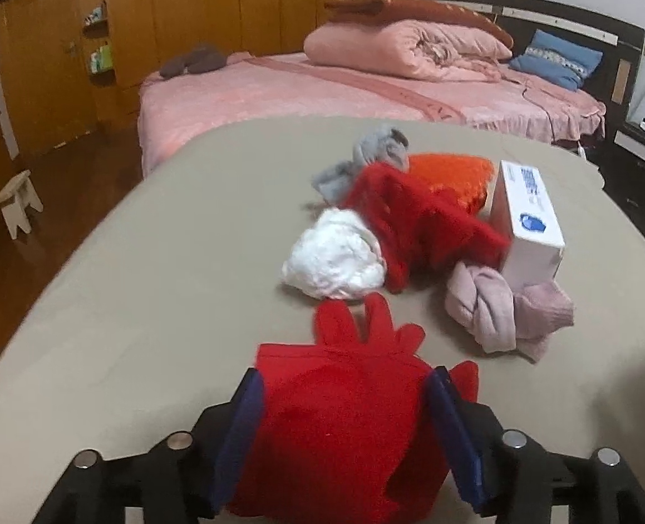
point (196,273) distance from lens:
214 mm
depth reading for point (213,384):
153 mm
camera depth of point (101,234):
259 mm
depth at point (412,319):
181 mm
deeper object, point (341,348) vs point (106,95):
Point (106,95)
